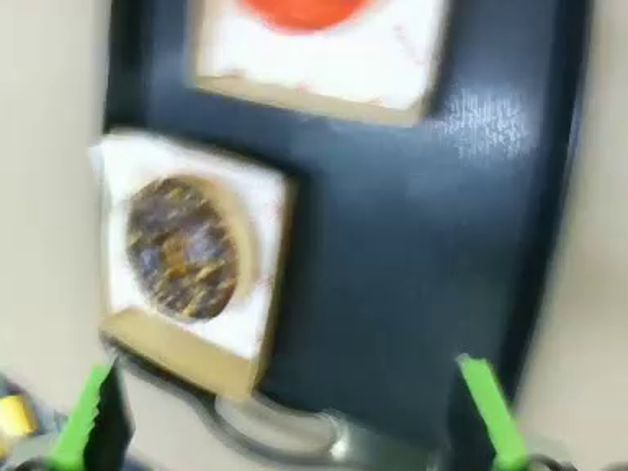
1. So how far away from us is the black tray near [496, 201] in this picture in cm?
29.5 centimeters
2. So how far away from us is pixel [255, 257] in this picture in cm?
33.3 centimeters
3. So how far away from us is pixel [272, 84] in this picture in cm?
31.6 centimeters
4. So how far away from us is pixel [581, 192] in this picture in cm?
27.8 centimeters
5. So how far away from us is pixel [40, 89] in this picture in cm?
43.1 centimeters
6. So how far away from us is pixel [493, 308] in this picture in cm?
30.9 centimeters
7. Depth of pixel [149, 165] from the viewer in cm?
35.1 centimeters
